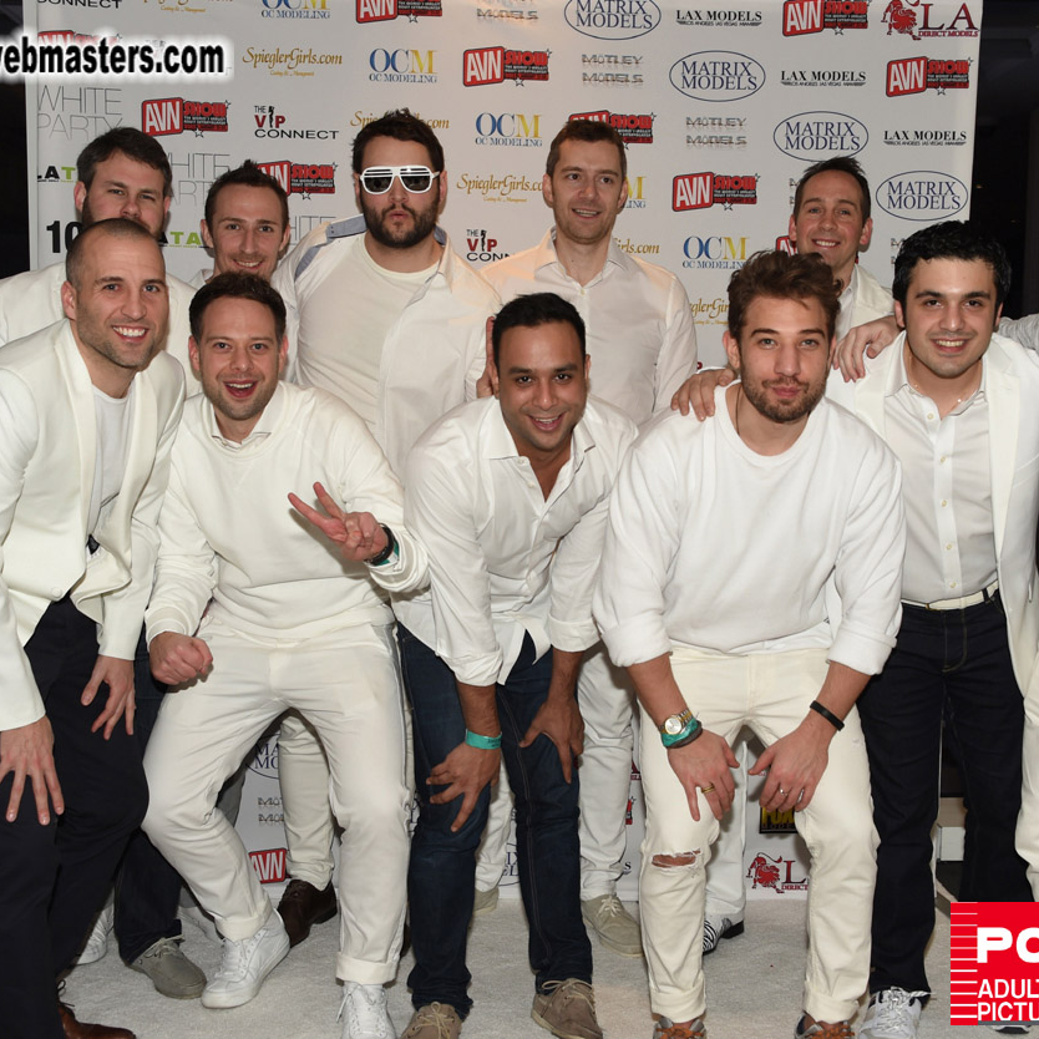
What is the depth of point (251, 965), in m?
3.095
